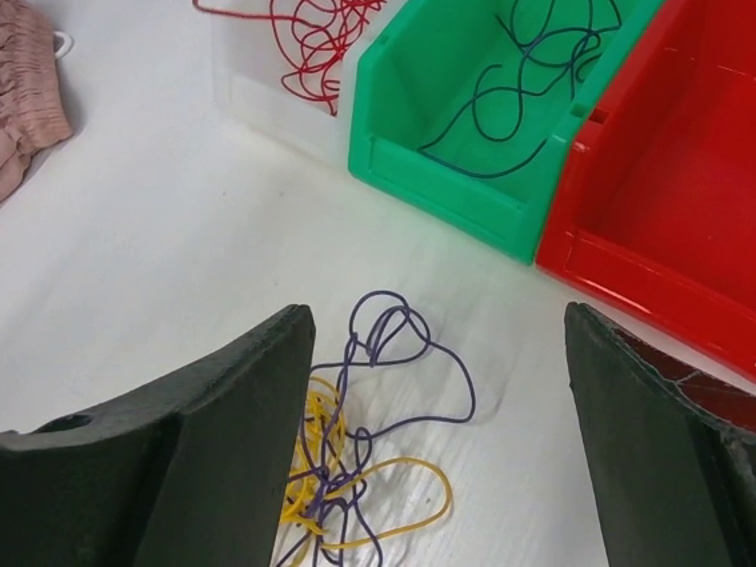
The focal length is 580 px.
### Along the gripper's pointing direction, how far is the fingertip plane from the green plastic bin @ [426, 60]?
0.204 metres in the pointing direction.

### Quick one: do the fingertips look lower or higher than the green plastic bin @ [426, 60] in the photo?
In the photo, the fingertips appear lower than the green plastic bin @ [426, 60].

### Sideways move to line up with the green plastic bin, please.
Best guess: 0.007 metres to the left.

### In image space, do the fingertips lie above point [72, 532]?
Yes.

